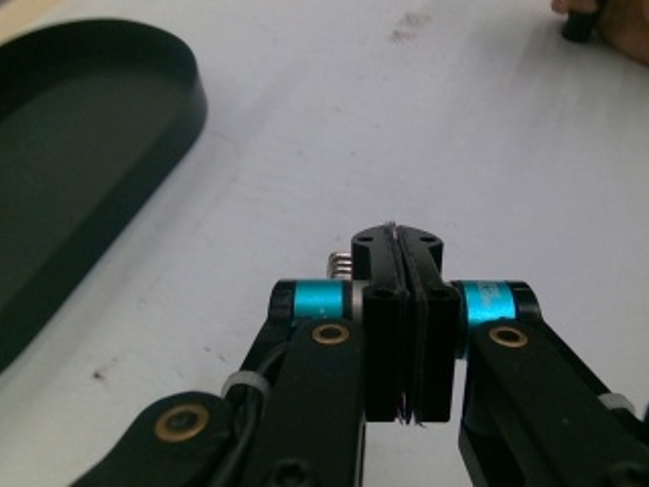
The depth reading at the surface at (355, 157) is 30 centimetres.
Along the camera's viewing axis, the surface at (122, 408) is 21 centimetres out.
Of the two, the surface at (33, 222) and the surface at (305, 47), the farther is the surface at (305, 47).
